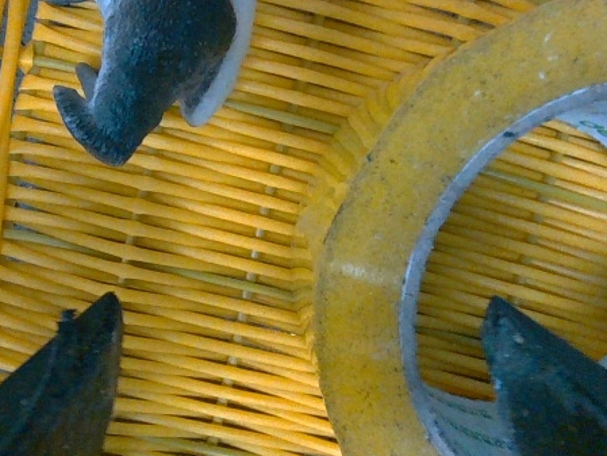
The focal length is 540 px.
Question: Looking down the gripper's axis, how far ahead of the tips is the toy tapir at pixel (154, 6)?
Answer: 0.020 metres.

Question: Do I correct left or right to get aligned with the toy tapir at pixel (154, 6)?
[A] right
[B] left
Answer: [B]

